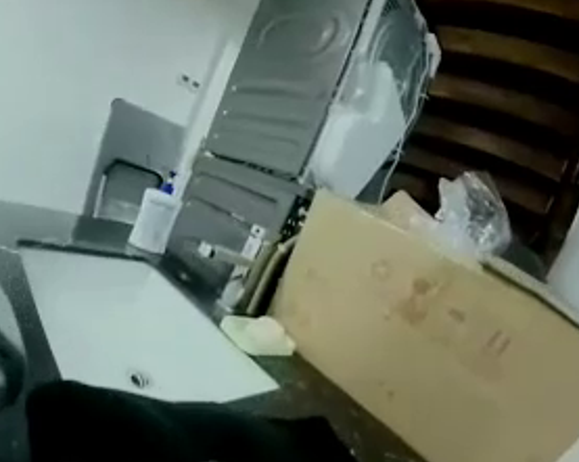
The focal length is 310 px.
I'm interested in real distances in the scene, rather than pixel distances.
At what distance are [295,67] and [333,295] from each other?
31.68 inches

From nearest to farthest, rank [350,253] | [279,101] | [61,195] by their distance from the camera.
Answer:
[350,253]
[279,101]
[61,195]

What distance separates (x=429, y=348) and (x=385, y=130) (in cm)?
85.9

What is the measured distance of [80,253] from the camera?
0.52 m

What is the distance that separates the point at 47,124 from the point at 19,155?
287mm

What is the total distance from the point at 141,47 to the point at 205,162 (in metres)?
1.67

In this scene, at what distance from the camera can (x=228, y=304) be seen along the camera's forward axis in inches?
23.18

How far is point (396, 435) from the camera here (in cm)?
42.5

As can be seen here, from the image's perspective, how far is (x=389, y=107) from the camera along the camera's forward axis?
3.590 feet

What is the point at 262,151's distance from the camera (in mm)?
1041

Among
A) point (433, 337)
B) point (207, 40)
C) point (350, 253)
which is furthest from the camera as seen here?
point (207, 40)

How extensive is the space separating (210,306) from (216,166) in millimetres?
702

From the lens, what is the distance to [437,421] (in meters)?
0.40

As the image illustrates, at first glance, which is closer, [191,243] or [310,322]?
[310,322]

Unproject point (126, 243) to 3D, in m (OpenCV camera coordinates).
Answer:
(-0.387, 0.018, 0.694)

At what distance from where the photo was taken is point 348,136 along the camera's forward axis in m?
0.97

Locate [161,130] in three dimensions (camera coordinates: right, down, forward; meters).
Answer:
(-0.958, -0.835, 2.383)

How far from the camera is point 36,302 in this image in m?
0.30

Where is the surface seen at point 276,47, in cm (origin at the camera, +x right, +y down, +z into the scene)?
(-1.4, -63.8, 108.8)

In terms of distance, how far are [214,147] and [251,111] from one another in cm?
19.4

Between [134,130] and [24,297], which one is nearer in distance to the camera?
[24,297]

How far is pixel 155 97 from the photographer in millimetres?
2342

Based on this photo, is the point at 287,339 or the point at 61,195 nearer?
the point at 287,339
